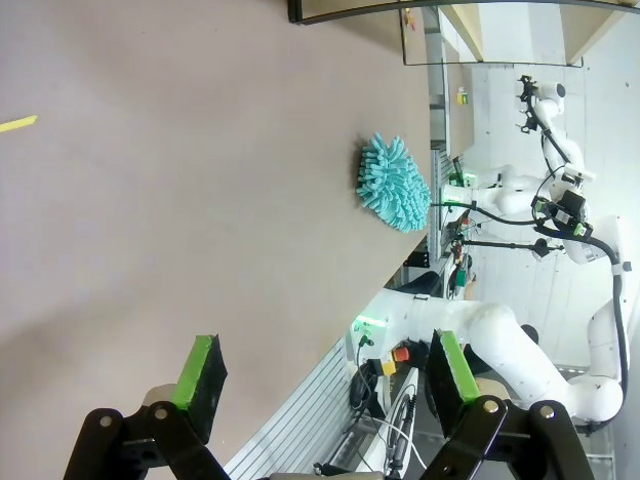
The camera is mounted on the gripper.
Please report the distance between the lens and the surface at column 378, row 400. A rough figure will do.
Answer: About 1096 millimetres.
Please report the distance between the lens and the surface at column 204, row 409. A rough figure will do.
Answer: About 106 millimetres.
I'd like the distance from the camera to the surface at column 158, row 442. A rough figure will do.
Answer: About 79 millimetres.
Which object, the surface at column 482, row 327 or the surface at column 26, row 217, has more distance to the camera?
Answer: The surface at column 482, row 327.
Give the 3D distance separating the surface at column 158, row 442 and the surface at column 204, row 409. A rough figure will do.
Answer: About 27 millimetres.
The surface at column 484, row 109 or the surface at column 461, row 77: which one is nearer the camera?
Answer: The surface at column 461, row 77.
